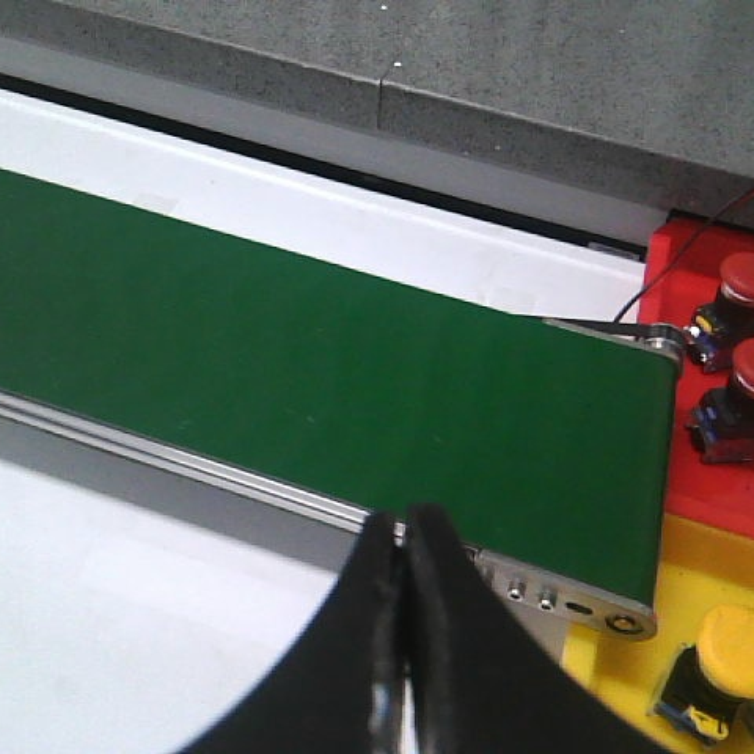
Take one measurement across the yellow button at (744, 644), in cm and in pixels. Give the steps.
Actual span ≈ 3.6 cm
Edge pixels: (744, 607), (744, 698)
Span in the image = 698 - 607 = 91 px
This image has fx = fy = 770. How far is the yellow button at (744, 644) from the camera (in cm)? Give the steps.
Distance from the camera = focal length * actual span / span in the image = 770 * 3.6 / 91 = 30.5 cm
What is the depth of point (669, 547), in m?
0.414
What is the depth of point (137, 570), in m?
0.395
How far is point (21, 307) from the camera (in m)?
0.415
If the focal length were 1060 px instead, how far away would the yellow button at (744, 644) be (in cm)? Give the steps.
Distance from the camera = focal length * actual span / span in the image = 1060 * 3.6 / 91 = 41.9 cm
